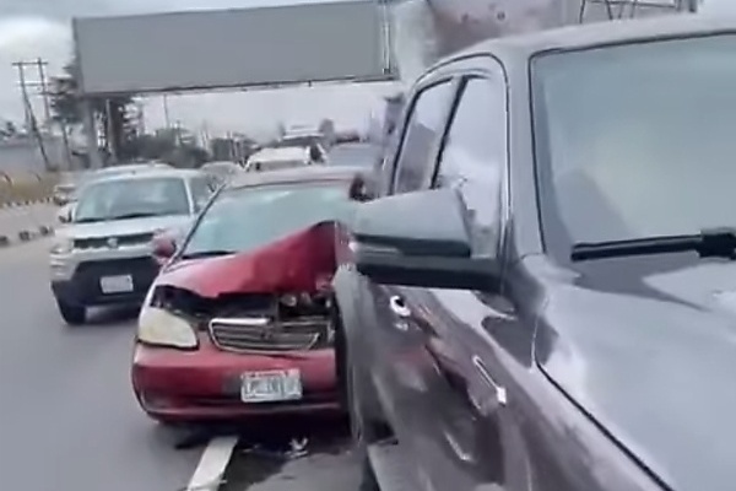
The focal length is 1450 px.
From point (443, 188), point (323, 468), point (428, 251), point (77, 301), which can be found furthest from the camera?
point (77, 301)

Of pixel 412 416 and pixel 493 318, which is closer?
pixel 493 318

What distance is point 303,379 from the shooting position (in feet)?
25.9

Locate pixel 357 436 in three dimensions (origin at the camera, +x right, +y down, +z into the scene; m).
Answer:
(-0.05, 0.83, 6.26)

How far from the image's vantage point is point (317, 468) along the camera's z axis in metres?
7.71

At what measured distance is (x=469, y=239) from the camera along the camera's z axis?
129 inches

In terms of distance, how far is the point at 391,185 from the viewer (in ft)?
17.9

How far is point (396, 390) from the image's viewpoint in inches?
180

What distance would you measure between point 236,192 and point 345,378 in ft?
12.0

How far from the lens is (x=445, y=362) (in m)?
3.62

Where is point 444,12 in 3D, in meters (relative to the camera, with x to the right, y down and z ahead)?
(0.63, -1.91, 11.86)

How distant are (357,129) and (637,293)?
31897 mm

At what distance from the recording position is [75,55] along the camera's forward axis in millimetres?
47438

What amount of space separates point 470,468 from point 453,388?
0.27 metres

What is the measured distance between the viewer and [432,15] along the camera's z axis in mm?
12000

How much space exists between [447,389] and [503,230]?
48 cm

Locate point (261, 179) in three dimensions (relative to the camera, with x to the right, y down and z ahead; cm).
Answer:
(-74, -46, 1013)

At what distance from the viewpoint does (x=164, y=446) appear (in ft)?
28.2

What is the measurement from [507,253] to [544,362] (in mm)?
576

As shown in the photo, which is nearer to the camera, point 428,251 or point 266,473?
point 428,251

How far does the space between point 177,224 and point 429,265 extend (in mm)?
12313

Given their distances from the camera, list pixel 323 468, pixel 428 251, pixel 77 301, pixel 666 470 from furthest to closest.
pixel 77 301 > pixel 323 468 > pixel 428 251 > pixel 666 470

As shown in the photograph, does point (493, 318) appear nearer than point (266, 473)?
Yes
